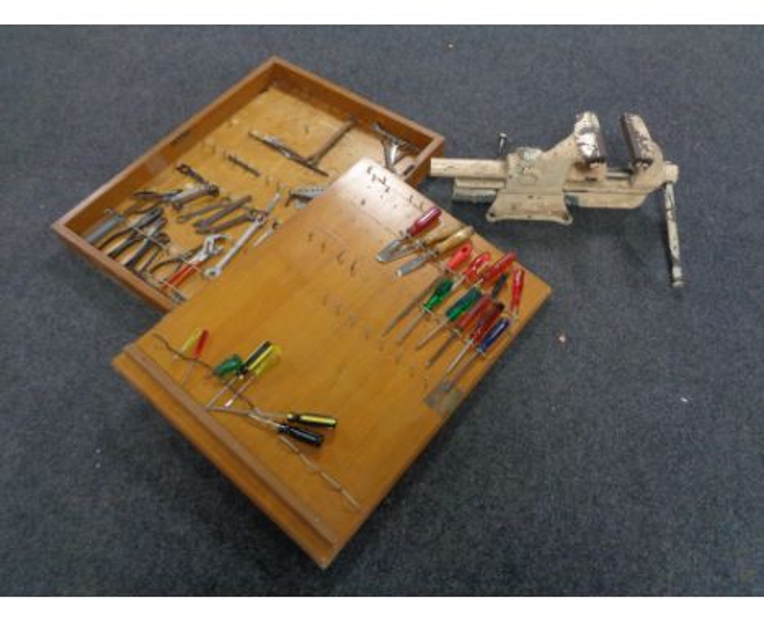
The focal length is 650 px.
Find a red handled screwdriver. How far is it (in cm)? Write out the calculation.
Position in the image: (475, 287)
Edge pixels: (417, 348), (510, 253)
Apparent size = √((510 - 417)² + (348 - 253)²) = 133 px
Actual size ≈ 20.7 cm
Depth = focal length · actual size / apparent size = 650 · 20.7 / 133 = 101.2 cm
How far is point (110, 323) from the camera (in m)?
1.198
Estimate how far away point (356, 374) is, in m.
0.931
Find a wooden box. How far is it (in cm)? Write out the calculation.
Position in the image: (320, 359)
Edge pixels: (248, 496), (408, 186)
Apparent size = √((408 - 248)² + (496 - 186)²) = 349 px
Actual size ≈ 50.0 cm
Depth = focal length · actual size / apparent size = 650 · 50.0 / 349 = 93.1 cm
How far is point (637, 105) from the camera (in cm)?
151.4
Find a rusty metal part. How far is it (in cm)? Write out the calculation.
Position in the image: (568, 178)
Edge pixels: (431, 175), (676, 178)
Apparent size = √((676 - 431)² + (178 - 175)²) = 245 px
Actual size ≈ 44.8 cm
Depth = focal length · actual size / apparent size = 650 · 44.8 / 245 = 118.9 cm
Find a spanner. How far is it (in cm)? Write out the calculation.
Position in the image: (242, 240)
Edge pixels: (208, 278), (279, 193)
Apparent size = √((279 - 208)² + (278 - 193)²) = 111 px
Actual size ≈ 19.5 cm
Depth = focal length · actual size / apparent size = 650 · 19.5 / 111 = 114.2 cm
